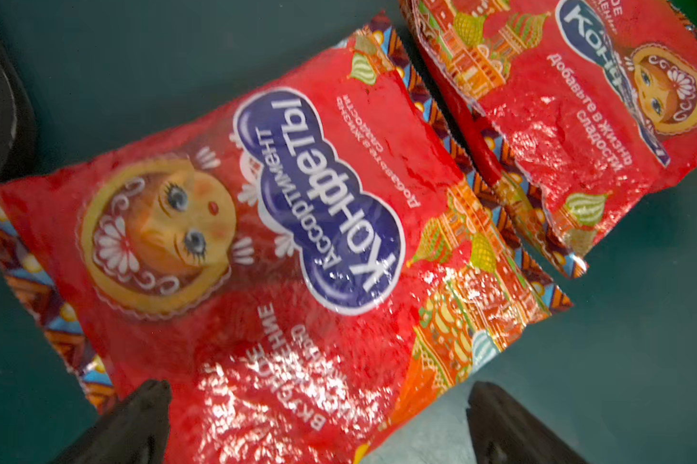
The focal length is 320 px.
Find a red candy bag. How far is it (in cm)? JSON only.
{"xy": [275, 258], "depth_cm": 14.9}
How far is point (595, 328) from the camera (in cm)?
23.7
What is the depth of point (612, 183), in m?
0.188
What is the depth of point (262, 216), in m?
0.153
